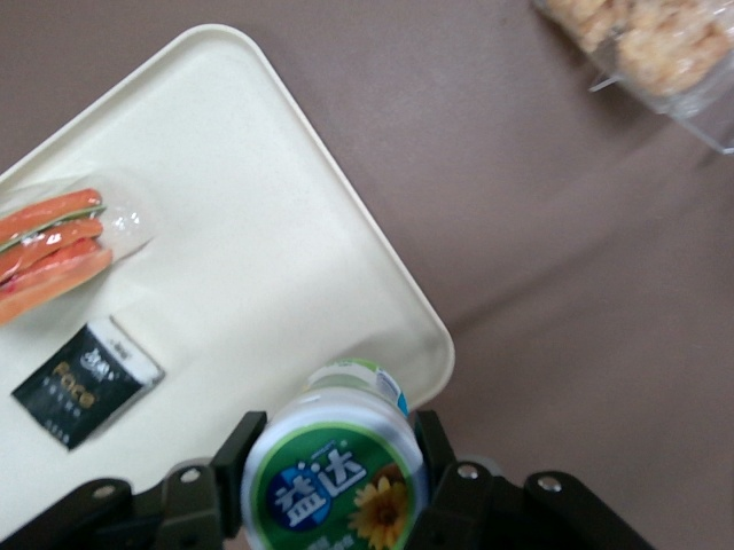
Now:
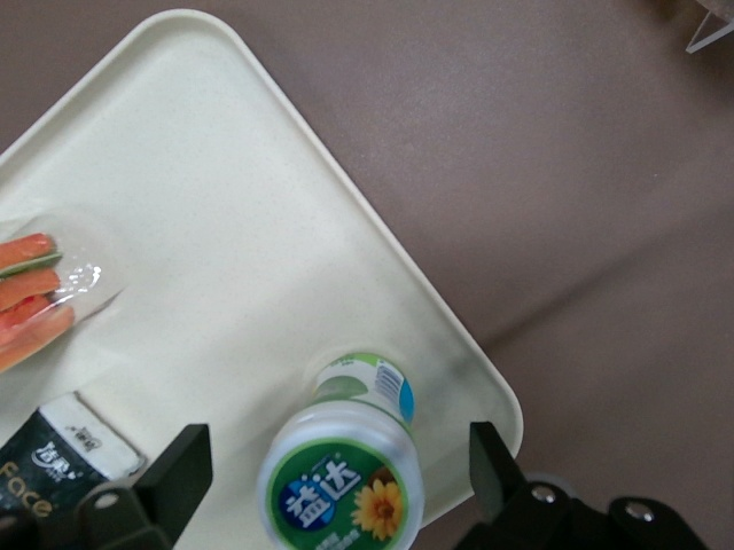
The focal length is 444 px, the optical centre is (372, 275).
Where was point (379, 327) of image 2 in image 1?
[352, 279]
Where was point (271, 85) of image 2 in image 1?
[282, 88]
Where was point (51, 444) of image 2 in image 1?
[96, 350]
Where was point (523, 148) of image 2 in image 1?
[469, 151]
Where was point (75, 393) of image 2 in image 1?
[110, 317]
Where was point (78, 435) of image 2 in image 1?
[116, 347]
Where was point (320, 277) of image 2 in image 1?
[310, 238]
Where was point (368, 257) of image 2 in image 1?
[347, 225]
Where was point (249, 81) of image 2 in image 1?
[264, 83]
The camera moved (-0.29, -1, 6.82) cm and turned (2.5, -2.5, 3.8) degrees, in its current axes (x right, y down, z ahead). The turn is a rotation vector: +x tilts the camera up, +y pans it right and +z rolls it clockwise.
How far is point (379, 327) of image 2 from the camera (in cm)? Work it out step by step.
Match in image 1: (352, 279)
Lens distortion: small
Without the rotation = (352, 279) rotated by (-2.5, 2.5, -3.8) degrees = (372, 299)
Disparity in y = 299 − 327 = -28 px
Pixels from centre = 299 − 275 = 24 px
Depth = (focal length × move down − pixels from centre × move ahead) / disparity = (444 × (-1) − 24 × 6.82) / (-28) = (-444 − 163.68) / (-28) = -607.68 / (-28) = 21.7 cm
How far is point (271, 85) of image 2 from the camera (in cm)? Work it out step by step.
Match in image 1: (282, 88)
Lens distortion: small
Without the rotation = (282, 88) rotated by (-2.5, 2.5, -3.8) degrees = (292, 117)
Disparity in y = 117 − 85 = 32 px
Pixels from centre = 117 − 275 = -158 px
Depth = (focal length × move down − pixels from centre × move ahead) / disparity = (444 × (-1) − (-158) × 6.82) / 32 = (-444 − (-1077.56)) / 32 = 633.56 / 32 = 19.8 cm
